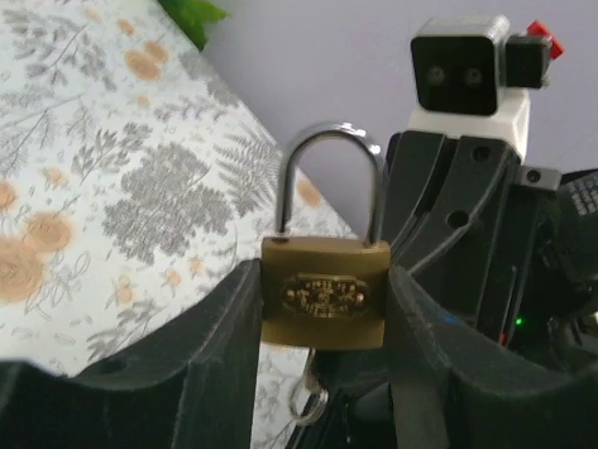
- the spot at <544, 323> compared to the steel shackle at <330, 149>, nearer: The spot at <544, 323>
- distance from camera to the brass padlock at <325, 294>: 0.139 m
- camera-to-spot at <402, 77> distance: 0.578 m
